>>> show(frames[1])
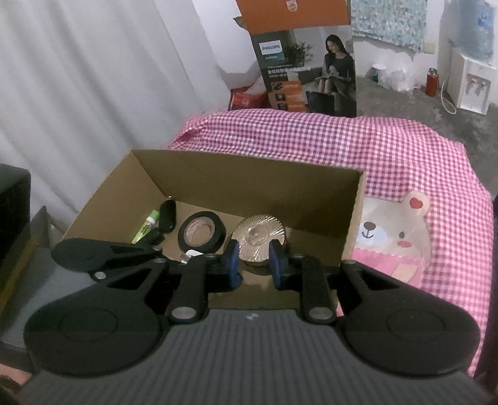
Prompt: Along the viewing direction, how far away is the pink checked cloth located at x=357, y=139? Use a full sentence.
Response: Looking through the camera, the pink checked cloth located at x=357, y=139 is about 12.8 inches away.

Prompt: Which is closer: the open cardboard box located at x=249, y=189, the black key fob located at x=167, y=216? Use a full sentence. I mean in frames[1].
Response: Between the open cardboard box located at x=249, y=189 and the black key fob located at x=167, y=216, the lens is nearest to the open cardboard box.

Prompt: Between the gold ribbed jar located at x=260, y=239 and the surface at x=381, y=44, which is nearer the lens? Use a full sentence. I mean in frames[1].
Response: Weighing the surface at x=381, y=44 against the gold ribbed jar located at x=260, y=239 for camera distance, the nearer is the gold ribbed jar located at x=260, y=239.

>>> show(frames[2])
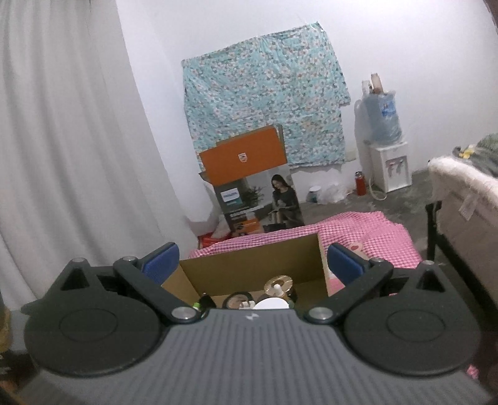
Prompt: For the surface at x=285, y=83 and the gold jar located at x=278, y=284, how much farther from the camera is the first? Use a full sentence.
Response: Along the depth axis, the surface at x=285, y=83 lies beyond the gold jar located at x=278, y=284 by 48.6 inches.

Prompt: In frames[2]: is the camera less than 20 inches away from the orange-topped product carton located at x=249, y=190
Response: No.

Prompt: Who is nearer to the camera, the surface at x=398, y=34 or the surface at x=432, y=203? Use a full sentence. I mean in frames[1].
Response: Comparing the surface at x=398, y=34 and the surface at x=432, y=203, the smaller distance from the camera belongs to the surface at x=432, y=203.

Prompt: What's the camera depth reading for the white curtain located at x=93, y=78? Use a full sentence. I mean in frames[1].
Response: The distance between the lens and the white curtain located at x=93, y=78 is 33.1 inches.

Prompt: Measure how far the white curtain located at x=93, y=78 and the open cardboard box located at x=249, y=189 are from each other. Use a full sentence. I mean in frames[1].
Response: The real-world distance between the white curtain located at x=93, y=78 and the open cardboard box located at x=249, y=189 is approximately 44.8 inches.

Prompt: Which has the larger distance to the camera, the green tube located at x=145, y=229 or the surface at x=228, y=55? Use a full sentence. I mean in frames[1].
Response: Comparing the green tube located at x=145, y=229 with the surface at x=228, y=55, the object at greater depth is the surface at x=228, y=55.

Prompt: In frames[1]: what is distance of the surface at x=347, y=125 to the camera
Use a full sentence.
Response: The depth of the surface at x=347, y=125 is 13.9 inches.

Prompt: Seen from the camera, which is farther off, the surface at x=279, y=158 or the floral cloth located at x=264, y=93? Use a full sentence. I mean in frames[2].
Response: Of the two, the surface at x=279, y=158 and the floral cloth located at x=264, y=93, the farther is the floral cloth located at x=264, y=93.

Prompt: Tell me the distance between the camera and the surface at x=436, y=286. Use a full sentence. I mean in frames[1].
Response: Looking through the camera, the surface at x=436, y=286 is about 6.5 inches away.

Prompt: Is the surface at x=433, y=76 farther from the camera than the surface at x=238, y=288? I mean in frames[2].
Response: Yes.

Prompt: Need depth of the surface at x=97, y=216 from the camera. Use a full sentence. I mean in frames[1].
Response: The surface at x=97, y=216 appears at a camera distance of 10.3 inches.

